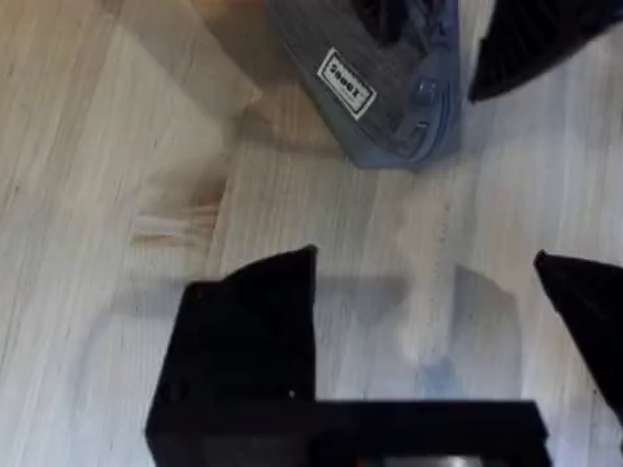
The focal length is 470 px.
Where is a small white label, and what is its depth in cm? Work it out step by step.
Pixel: (353, 91)
Endpoints: (323, 61), (367, 107)
Size in the image = √((367 − 323)² + (107 − 61)²) = 64 px
Physical size ≈ 3.7 cm
Depth = focal length × physical size / size in the image = 470 × 3.7 / 64 = 27.2 cm
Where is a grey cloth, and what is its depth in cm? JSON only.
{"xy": [393, 136], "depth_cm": 26.3}
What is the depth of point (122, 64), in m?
0.298
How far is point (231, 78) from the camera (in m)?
0.303
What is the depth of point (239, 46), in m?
0.308
